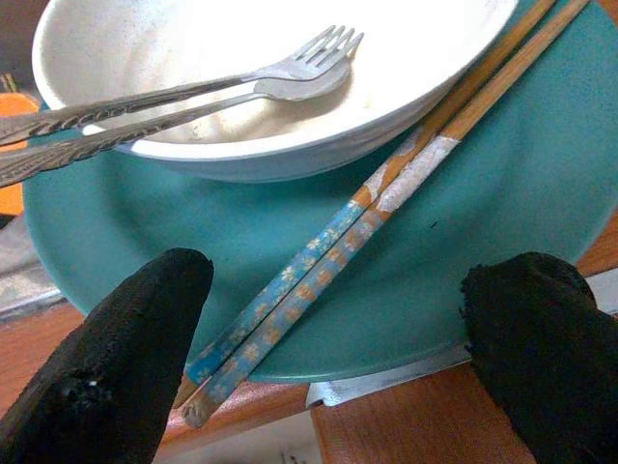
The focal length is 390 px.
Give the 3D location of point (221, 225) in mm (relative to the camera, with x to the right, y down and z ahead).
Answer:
(-32, -1, 145)

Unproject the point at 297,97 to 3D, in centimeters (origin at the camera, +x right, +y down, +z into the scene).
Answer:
(-0.4, -5.0, 15.0)

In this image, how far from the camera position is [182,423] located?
0.403ft

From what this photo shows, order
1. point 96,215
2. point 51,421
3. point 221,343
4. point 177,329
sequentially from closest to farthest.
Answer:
point 51,421
point 177,329
point 221,343
point 96,215

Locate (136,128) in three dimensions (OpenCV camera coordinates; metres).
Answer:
(-0.045, -0.026, 0.101)

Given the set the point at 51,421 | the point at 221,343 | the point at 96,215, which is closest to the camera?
the point at 51,421

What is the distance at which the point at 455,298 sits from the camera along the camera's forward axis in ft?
0.34

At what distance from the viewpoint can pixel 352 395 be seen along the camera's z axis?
119 millimetres

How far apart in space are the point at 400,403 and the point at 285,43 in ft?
0.50

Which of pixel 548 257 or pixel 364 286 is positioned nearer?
pixel 548 257

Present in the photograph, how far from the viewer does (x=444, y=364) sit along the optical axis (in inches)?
4.61

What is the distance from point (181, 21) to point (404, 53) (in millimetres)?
97

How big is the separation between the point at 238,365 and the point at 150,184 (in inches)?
3.54

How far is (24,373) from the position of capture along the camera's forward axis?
14.0 cm

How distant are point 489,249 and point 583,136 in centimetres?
4.6

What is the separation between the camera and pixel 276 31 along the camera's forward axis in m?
0.17

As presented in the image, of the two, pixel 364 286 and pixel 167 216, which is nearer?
pixel 364 286

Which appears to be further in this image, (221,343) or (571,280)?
(221,343)

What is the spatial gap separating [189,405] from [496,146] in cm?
12.4

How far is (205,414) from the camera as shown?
0.10m

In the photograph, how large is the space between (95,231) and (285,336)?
0.09m

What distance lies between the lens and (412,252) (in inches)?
4.84

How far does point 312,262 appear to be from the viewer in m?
0.11
